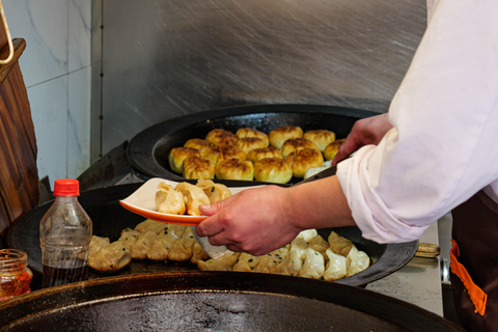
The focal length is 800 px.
camera depth of the plastic bottle near (64, 237): 3.8 feet
the white plate depth value: 4.2 feet
the raw dumpling near (219, 263) camera distance: 4.8 feet
pixel (491, 248) range from camera: 3.7 feet
pixel (423, 117) distance from lens: 3.2 feet
closer one (pixel (249, 170), pixel (28, 161)): pixel (28, 161)
